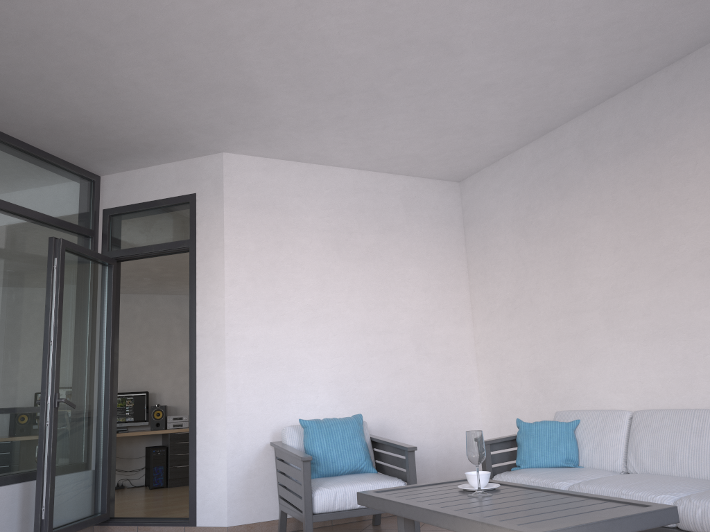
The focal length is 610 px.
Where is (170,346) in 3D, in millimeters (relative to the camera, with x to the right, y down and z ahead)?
(-2731, 1184, 9087)

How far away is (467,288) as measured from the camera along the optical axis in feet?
18.6

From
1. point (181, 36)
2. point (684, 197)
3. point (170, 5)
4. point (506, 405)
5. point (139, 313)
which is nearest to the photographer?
point (170, 5)

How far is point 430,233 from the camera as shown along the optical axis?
18.5 feet

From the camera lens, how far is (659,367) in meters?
3.90

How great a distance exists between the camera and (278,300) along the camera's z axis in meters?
4.83

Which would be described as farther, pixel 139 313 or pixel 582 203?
pixel 139 313

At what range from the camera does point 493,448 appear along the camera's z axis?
4.21m

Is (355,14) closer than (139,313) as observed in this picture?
Yes

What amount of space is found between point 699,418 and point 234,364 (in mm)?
3040

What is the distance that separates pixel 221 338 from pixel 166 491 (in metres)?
4.23

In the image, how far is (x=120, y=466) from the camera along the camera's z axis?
846 centimetres

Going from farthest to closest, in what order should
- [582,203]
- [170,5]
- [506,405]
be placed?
[506,405]
[582,203]
[170,5]

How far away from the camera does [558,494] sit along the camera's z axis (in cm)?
272

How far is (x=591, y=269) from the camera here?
4.42 metres

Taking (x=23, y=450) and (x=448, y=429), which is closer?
(x=23, y=450)

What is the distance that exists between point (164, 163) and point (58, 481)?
2.51 meters

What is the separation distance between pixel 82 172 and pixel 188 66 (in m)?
1.93

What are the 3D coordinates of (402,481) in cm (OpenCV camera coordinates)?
(31, 143, 406)

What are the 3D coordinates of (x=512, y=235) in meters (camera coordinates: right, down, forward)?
(1.33, -0.25, 5.19)

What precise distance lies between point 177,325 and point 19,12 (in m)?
6.58

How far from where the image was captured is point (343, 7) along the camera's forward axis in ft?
10.4

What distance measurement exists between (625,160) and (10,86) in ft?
13.1
